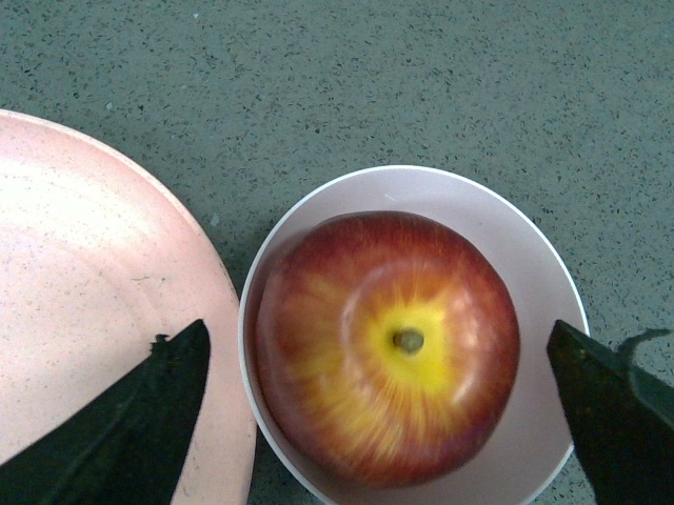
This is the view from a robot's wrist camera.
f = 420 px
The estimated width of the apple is 7.0 cm.
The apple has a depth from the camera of 10.3 cm.
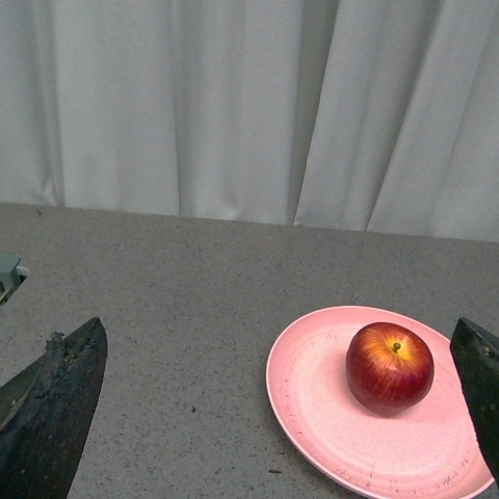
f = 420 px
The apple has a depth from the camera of 37.5 cm.
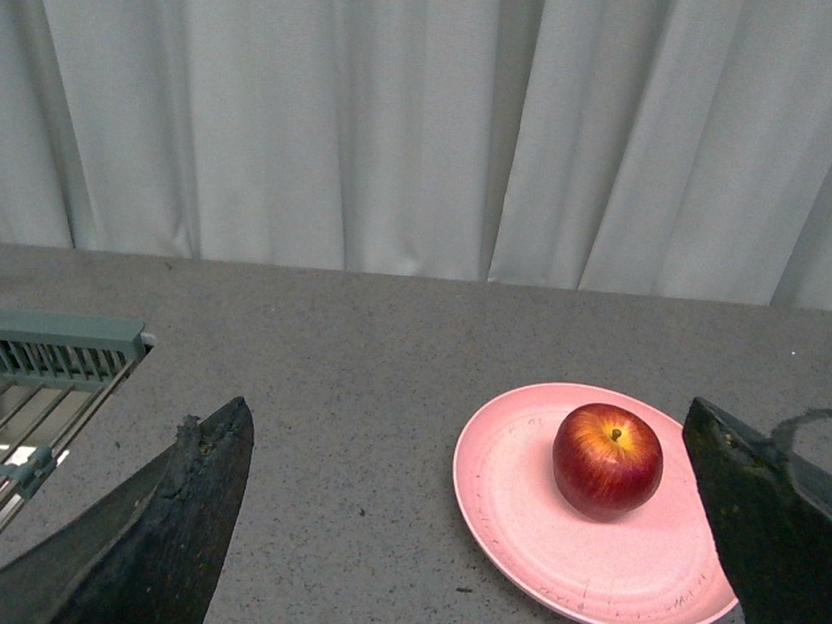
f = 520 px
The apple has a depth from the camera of 37.0 cm.
